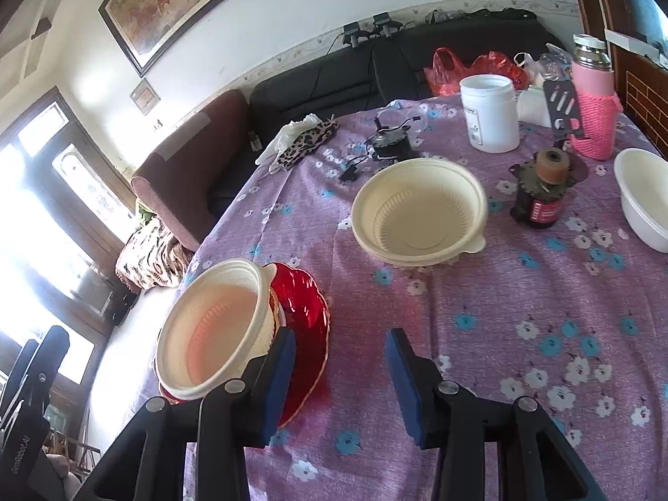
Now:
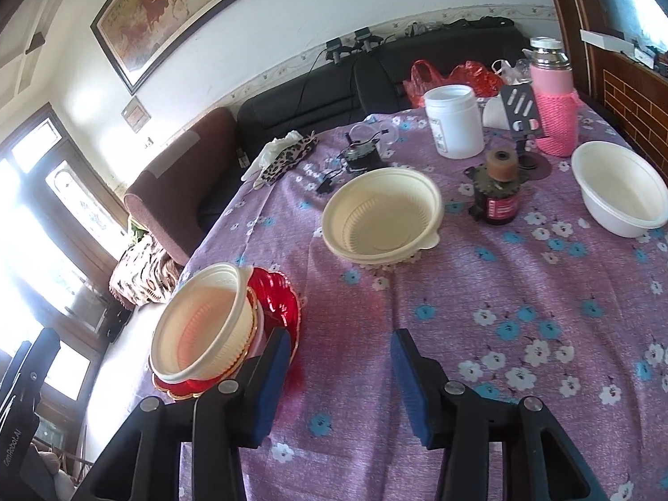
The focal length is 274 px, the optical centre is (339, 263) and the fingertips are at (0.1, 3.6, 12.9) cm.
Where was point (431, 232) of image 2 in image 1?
[476, 235]
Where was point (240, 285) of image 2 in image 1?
[261, 289]
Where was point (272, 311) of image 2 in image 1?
[293, 312]
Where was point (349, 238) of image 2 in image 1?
[380, 233]
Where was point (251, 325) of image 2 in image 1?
[272, 332]
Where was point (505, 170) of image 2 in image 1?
[556, 172]
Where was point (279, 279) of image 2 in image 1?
[303, 278]
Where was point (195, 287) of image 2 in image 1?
[207, 284]
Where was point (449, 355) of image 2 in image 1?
[491, 371]
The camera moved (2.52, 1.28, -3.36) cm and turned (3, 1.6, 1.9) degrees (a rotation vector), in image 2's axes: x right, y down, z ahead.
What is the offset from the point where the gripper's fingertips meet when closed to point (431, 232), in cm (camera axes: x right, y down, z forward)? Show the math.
In image 1: (476, 235)
Lens distortion: too large to triangulate
Depth by eye ≈ 26.4 cm
Right of the camera ≈ 9.3 cm
Down from the camera ≈ -3.1 cm
Offset = (right, down, depth) − fingertips = (9.3, -3.1, 26.4) − (0.1, 3.6, 12.9) = (9.2, -6.7, 13.5) cm
Between the fingers? no
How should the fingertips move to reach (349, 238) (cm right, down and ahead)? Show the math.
In image 1: (380, 233)
Lens distortion: small
Without the rotation = (380, 233) rotated by (-3, -1.6, -1.9) degrees = (371, 246)
Shift in x = 371 − 349 = 22 px
Pixels from centre = 371 − 339 = 32 px
Depth = (focal length × move right − pixels from centre × move ahead) ÷ shift = (274 × 2.52 − 32 × (-3.36)) ÷ 22 = (690.48 − (-107.52)) ÷ 22 = 798 ÷ 22 = 36.3 cm
Right of the camera = (x − centre x) × depth ÷ focal length = (349 − 339) × 36.3 ÷ 274 = 1.3 cm
Down from the camera = (y − centre y) × depth ÷ focal length = (238 − 263) × 36.3 ÷ 274 = -3.3 cm
Offset = (right, down, depth) − fingertips = (1.3, -3.3, 36.3) − (0.1, 3.6, 12.9) = (1.2, -6.9, 23.4) cm
Between the fingers? no
